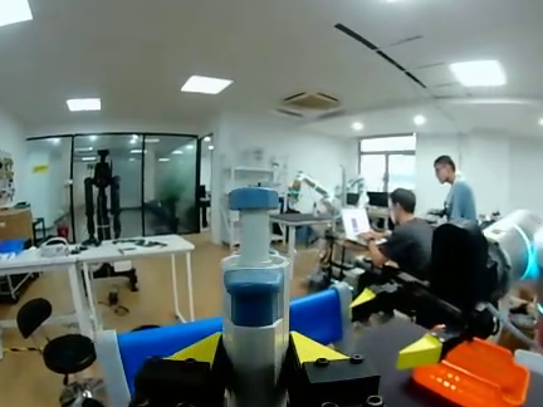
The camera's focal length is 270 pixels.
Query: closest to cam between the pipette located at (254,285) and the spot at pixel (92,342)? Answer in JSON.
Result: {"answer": "pipette located at (254,285)"}
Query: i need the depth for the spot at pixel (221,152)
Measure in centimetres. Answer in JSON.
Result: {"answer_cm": 472.4}
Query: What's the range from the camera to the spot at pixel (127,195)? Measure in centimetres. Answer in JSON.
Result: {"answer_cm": 508.5}
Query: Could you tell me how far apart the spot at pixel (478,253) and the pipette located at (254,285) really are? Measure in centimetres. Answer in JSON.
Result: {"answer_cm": 26.5}
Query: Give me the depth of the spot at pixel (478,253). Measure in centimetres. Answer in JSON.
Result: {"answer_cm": 21.8}
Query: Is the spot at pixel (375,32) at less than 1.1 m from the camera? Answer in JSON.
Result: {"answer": false}
